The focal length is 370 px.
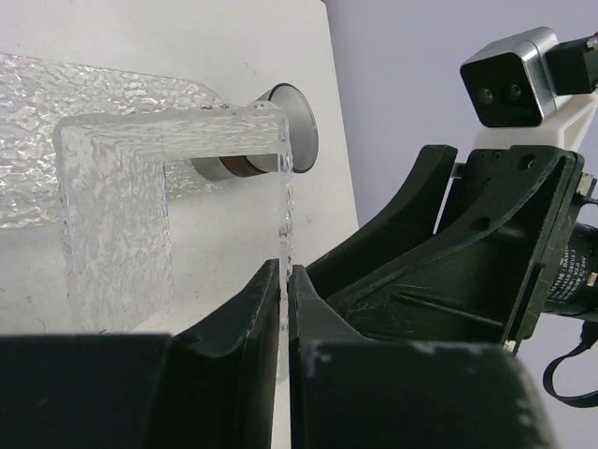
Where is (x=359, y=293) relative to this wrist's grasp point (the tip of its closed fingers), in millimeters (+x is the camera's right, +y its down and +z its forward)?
(31, 10, 3)

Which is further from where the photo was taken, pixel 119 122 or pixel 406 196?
pixel 406 196

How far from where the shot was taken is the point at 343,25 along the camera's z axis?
71.3 cm

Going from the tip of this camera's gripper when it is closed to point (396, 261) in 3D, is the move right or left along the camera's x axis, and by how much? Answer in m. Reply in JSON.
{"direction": "right", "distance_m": 0.048}

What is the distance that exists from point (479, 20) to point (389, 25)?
15.3 cm

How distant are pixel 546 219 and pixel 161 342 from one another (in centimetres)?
16.4

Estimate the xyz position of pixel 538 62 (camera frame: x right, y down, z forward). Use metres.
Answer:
(0.112, -0.077, 0.168)

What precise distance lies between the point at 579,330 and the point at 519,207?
0.595 m

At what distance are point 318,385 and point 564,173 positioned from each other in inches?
6.38

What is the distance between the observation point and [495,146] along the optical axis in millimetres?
197

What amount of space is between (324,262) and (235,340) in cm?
11.9

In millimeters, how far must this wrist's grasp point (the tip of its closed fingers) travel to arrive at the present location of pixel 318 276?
42

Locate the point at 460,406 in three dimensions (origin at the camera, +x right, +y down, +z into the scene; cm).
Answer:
(1.3, 1.5, 3.0)

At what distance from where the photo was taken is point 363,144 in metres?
0.728

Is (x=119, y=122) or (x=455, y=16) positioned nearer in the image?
(x=119, y=122)

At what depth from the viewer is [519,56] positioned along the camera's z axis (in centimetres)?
16.8

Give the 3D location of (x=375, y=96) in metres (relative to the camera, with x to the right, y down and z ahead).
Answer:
(0.149, -0.252, 0.701)

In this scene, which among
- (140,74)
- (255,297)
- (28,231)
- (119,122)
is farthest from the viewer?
(140,74)

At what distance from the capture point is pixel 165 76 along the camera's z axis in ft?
1.179

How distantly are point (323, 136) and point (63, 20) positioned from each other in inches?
16.33

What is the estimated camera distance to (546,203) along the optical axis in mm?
150

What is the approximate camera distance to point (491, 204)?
15.5 cm

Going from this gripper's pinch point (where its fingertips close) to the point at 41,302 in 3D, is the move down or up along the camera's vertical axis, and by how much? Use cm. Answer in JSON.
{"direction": "down", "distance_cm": 3.5}

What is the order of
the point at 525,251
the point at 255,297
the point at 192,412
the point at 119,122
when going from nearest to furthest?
the point at 192,412, the point at 255,297, the point at 119,122, the point at 525,251

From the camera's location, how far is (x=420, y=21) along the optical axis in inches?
25.16

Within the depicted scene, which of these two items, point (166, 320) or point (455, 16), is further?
point (455, 16)

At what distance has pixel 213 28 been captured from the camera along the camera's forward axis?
42.1 cm
